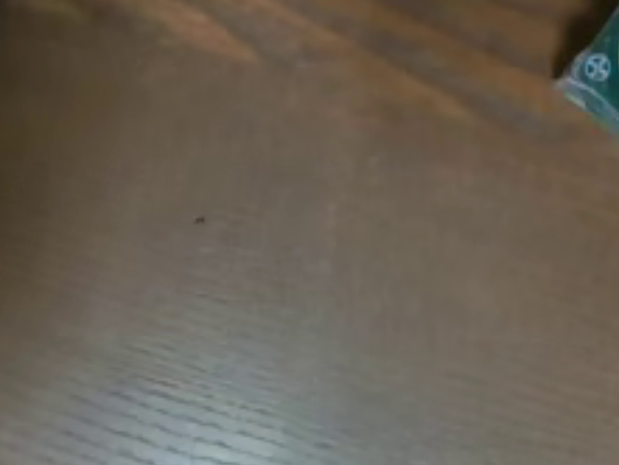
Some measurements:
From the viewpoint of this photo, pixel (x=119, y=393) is 12.1 inches away.
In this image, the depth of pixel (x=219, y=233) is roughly 12.0 inches.
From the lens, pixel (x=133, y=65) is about 12.1 inches away.
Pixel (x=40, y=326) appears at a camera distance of 12.2 inches.
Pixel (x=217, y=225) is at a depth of 12.0 inches.
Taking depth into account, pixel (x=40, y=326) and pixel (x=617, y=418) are 7.7 inches apart.
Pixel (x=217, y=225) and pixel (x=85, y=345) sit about 2.4 inches from each other.
